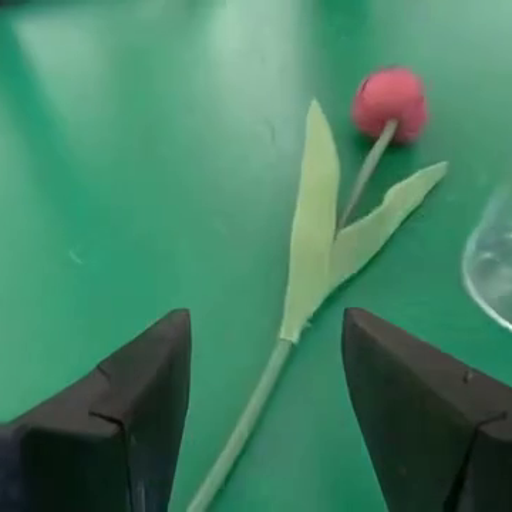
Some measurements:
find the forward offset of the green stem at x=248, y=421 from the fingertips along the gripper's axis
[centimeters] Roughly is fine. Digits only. 3
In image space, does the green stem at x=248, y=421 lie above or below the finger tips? below
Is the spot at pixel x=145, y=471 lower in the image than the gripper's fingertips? yes
